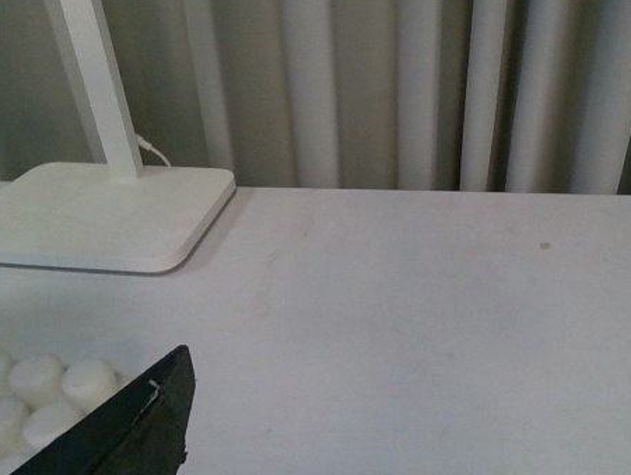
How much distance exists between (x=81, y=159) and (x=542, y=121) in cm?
47.2

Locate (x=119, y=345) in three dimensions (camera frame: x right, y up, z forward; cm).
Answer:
(-12.6, -7.0, 37.2)

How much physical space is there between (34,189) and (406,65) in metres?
0.365

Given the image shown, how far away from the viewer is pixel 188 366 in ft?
0.330

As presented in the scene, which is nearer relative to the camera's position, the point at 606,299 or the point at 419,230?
the point at 606,299

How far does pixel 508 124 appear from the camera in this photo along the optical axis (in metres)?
0.527

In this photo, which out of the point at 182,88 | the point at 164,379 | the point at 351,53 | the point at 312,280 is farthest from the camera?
the point at 182,88

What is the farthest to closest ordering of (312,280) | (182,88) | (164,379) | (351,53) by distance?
(182,88)
(351,53)
(312,280)
(164,379)

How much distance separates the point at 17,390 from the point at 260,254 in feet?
0.656

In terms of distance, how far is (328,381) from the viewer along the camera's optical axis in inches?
13.04

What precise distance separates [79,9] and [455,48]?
1.033 ft

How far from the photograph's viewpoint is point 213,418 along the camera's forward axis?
0.314 m

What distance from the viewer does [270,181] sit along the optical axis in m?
0.602

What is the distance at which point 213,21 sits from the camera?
1.689 feet

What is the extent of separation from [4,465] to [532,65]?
46.0cm

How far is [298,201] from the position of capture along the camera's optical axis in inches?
21.19

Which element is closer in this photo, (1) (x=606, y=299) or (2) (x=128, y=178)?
(1) (x=606, y=299)

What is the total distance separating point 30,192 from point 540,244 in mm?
460

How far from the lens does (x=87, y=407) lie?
0.992 ft

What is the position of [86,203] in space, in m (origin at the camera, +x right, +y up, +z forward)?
(-0.202, 0.030, 0.511)

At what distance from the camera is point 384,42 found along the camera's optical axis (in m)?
0.509

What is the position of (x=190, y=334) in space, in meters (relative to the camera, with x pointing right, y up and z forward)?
(-0.081, -0.064, 0.377)

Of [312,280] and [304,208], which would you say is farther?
[304,208]
